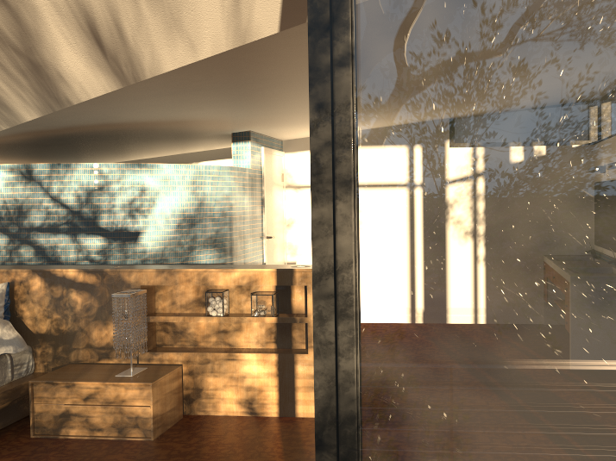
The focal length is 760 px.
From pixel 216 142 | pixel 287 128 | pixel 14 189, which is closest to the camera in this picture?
pixel 14 189

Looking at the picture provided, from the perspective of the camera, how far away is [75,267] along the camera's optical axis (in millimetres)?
5395

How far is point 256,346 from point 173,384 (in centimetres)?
63

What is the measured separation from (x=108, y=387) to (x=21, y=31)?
209cm

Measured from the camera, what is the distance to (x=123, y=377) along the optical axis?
4.77 meters

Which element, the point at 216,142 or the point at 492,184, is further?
the point at 216,142

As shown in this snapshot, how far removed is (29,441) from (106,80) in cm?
219

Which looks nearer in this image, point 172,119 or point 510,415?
point 510,415

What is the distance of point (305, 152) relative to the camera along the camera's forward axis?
28.7 ft

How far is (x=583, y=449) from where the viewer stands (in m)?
1.86

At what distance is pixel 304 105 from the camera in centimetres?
625

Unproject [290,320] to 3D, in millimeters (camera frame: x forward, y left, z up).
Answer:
(4977, 112, -582)

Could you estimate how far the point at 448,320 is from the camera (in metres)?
1.91

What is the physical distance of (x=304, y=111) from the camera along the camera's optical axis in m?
6.61

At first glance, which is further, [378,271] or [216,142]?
[216,142]

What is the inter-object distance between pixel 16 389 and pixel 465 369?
3851 millimetres

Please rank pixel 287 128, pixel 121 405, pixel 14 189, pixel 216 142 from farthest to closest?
pixel 216 142
pixel 287 128
pixel 14 189
pixel 121 405

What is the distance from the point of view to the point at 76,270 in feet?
17.3

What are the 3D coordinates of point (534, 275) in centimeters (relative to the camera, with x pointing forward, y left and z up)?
(186, -56, -11)

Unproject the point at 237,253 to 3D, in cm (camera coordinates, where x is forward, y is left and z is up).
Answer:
(708, 64, -21)

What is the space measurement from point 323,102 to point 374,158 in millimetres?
214

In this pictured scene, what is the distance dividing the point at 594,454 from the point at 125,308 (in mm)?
3583

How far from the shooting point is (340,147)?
194 cm
